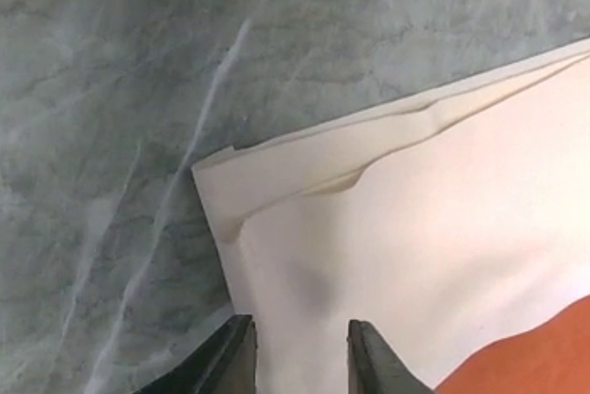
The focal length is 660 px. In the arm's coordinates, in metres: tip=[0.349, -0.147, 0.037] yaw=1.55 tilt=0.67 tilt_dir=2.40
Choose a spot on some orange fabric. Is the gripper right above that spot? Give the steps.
Orange fabric: pixel (563, 389)
Where the gripper would land: (261, 292)
Gap right in the image ~ 0.112 m
Gap up in the image ~ -0.061 m
Image right, in the arm's axes = (cos(yaw), sin(yaw)) = (cos(1.55), sin(1.55)) = (0.021, 1.000)
Image up, in the arm's axes = (-sin(yaw), cos(yaw)) = (-1.000, 0.021)
Move = gap right * image right + gap up * image up = 0.112 * (0.021, 1.000) + (-0.061) * (-1.000, 0.021) = (0.063, 0.111) m
New position = tip + move = (0.349, -0.147) + (0.063, 0.111) = (0.412, -0.036) m
Length of the move = sqrt(0.063**2 + 0.111**2) = 0.128 m
Lined up (within 0.02 m)? 0.128 >= 0.02, so no
